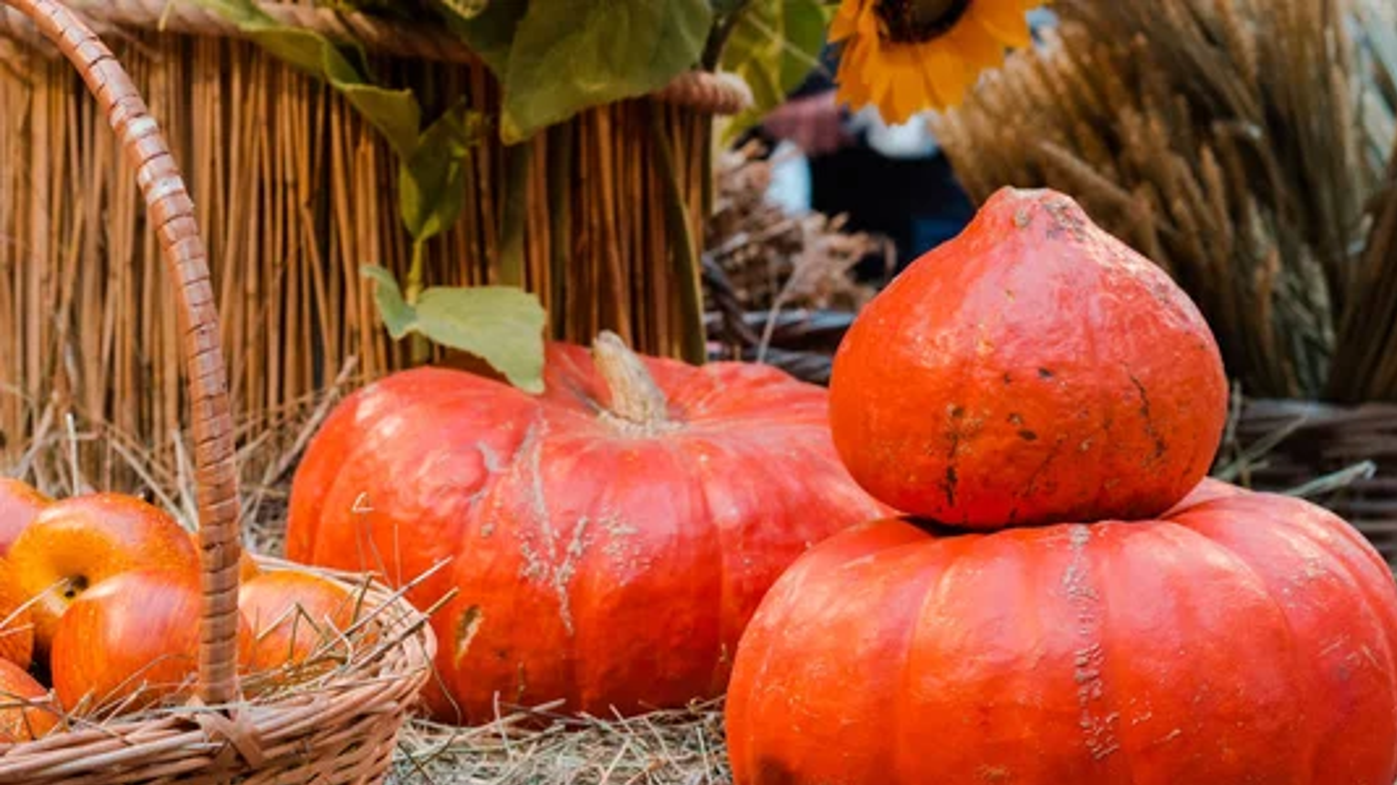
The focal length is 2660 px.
Set the gripper width for the red apple at [132, 642]: how wide is it?
=> 0.07 metres
Which has the larger distance to the camera, the large ribbed pumpkin at [1073, 713] or the green plant stem at [681, 247]?
=> the green plant stem
